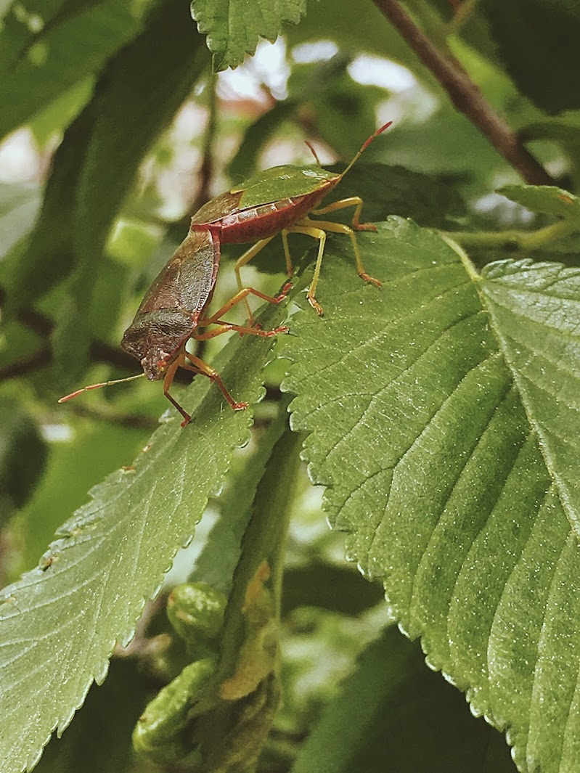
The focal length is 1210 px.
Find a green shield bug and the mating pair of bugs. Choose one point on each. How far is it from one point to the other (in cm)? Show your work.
Green shield bug: pixel (182, 318), depth ≈ 9.3 cm
Mating pair of bugs: pixel (202, 263), depth ≈ 9.5 cm
Gap in the image plane ≈ 0.5 cm
Depth gap = 9.5 - 9.3 = 0.2 cm
Straight-line distance = sqrt(gap in the image plane^2 + depth gap^2) = sqrt(0.5^2 + 0.2^2) = 0.5 cm
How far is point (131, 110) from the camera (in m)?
0.12
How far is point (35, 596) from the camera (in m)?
0.09
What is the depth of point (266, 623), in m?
0.09
